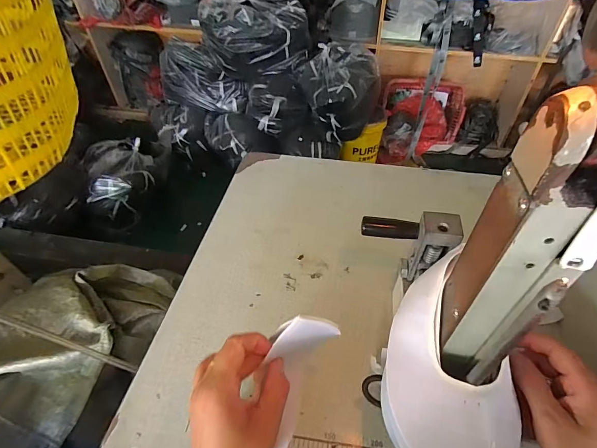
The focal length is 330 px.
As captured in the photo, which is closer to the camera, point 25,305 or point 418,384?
point 418,384

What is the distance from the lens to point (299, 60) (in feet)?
5.217

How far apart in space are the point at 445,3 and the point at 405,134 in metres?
0.658

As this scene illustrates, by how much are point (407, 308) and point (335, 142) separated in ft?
4.804

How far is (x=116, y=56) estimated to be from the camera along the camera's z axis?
7.076 ft

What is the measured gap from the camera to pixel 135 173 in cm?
152.6

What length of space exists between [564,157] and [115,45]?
2.562 m

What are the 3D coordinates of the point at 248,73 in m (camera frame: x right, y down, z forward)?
(-0.239, -0.730, 1.620)

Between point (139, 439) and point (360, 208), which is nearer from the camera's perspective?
point (139, 439)

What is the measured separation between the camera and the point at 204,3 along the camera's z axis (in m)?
1.563

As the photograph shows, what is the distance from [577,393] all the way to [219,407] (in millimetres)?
283

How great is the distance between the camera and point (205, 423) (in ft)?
0.848

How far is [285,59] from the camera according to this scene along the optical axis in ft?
5.167

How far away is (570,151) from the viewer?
0.449ft

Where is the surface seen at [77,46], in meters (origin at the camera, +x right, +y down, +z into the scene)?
(-1.423, -1.152, 2.232)

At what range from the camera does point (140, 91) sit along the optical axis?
2.271 m

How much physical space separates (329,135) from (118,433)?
58.12 inches

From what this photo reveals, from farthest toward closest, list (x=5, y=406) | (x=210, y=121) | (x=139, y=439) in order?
(x=210, y=121) → (x=5, y=406) → (x=139, y=439)

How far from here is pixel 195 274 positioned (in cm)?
49.3

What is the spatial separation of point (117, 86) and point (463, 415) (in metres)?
2.625

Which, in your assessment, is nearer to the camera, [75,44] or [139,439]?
[139,439]

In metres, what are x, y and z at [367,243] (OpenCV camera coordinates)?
(0.111, 0.031, 0.526)

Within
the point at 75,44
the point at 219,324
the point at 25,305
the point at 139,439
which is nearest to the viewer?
the point at 139,439
